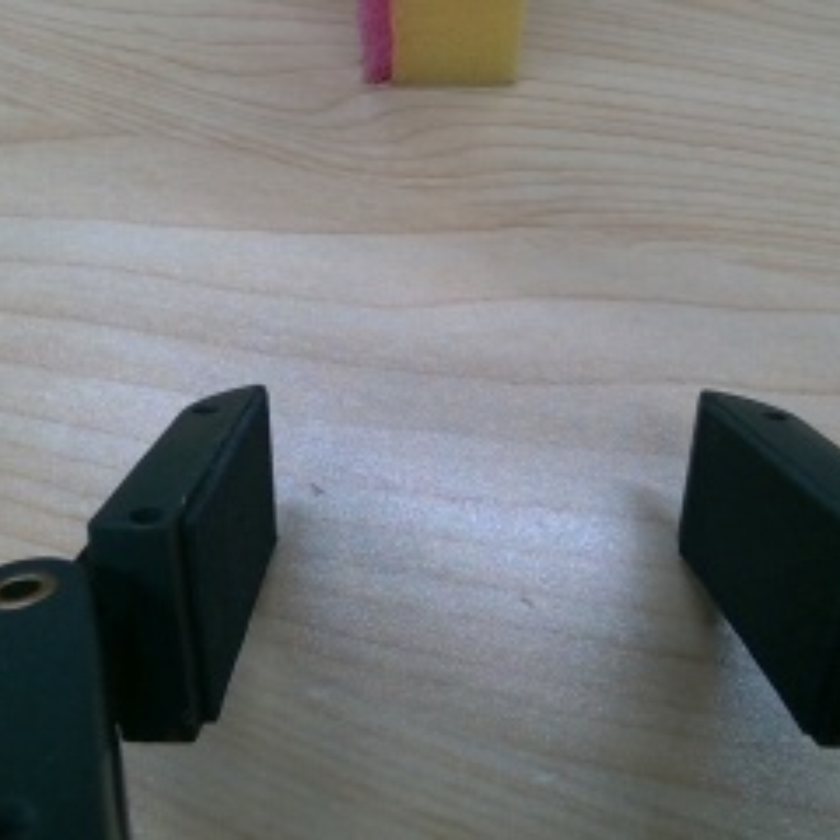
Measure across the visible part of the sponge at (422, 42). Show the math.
Real span ≈ 3.0 cm
Edge pixels: (365, 42), (519, 42)
Span in the image = 519 - 365 = 154 px
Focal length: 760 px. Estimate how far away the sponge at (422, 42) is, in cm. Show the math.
Distance = focal length · real span / span in the image = 760 · 3.0 / 154 = 14.8 cm
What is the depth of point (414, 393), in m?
0.119
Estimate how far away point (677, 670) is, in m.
0.099
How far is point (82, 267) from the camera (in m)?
0.131
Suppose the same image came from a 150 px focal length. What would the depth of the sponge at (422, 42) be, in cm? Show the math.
Distance = focal length · real span / span in the image = 150 · 3.0 / 154 = 2.9 cm
